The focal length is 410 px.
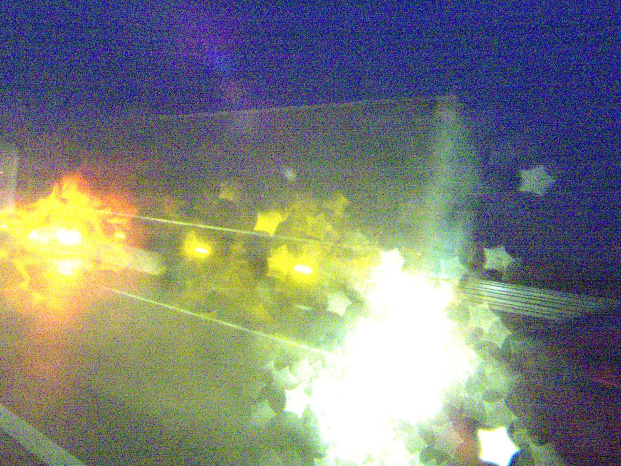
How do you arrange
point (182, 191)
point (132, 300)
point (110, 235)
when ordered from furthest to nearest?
point (110, 235)
point (182, 191)
point (132, 300)

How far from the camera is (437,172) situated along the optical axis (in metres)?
6.40

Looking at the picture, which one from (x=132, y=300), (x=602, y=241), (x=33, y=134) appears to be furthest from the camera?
(x=33, y=134)

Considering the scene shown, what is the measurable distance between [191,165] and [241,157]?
1.47 metres

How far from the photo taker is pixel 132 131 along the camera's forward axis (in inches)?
417

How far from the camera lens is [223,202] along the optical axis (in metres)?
8.70

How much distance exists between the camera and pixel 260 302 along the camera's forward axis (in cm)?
809

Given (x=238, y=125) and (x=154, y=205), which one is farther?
(x=154, y=205)

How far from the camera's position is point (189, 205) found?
928cm

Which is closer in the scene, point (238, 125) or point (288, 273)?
point (288, 273)

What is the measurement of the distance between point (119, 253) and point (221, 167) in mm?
3814

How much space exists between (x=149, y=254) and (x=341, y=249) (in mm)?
5151

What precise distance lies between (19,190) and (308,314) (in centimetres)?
1164

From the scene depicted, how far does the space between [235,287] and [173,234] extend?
2067 mm

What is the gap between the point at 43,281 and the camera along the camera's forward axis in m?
8.28

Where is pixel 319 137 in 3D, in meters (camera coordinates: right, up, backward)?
(0.17, 1.70, -7.66)

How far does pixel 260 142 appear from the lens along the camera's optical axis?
27.7 feet

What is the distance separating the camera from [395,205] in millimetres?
6719

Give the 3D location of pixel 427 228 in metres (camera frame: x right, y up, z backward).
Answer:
(1.84, 0.06, -6.44)

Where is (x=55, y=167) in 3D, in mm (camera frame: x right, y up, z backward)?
(-7616, 1869, -12397)

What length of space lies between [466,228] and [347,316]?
2.62 metres

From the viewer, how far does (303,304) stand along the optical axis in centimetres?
762

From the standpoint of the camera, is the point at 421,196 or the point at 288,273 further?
the point at 288,273
